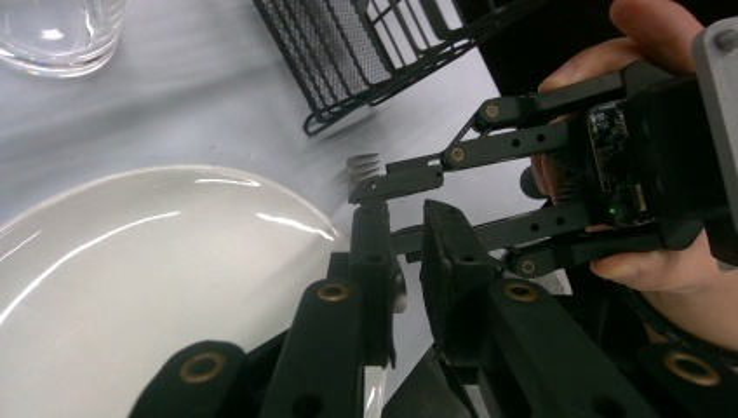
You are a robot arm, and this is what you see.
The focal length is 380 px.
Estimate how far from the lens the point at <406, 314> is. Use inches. 11.1 in
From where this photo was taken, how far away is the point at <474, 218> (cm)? 35.3 cm
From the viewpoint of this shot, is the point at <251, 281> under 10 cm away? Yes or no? No
